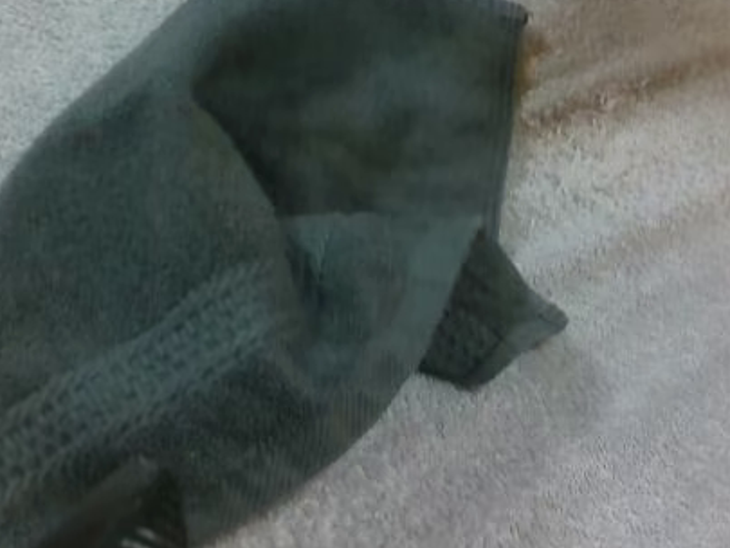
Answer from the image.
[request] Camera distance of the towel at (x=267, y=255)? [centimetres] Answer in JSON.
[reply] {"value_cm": 41}
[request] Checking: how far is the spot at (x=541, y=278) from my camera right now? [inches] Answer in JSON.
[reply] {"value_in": 18}
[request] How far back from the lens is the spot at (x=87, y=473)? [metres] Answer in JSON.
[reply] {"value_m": 0.35}
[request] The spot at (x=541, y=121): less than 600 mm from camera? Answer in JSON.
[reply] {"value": true}
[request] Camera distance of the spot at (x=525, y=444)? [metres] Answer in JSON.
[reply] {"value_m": 0.40}
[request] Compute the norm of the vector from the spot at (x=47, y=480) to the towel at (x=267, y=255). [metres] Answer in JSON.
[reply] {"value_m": 0.11}
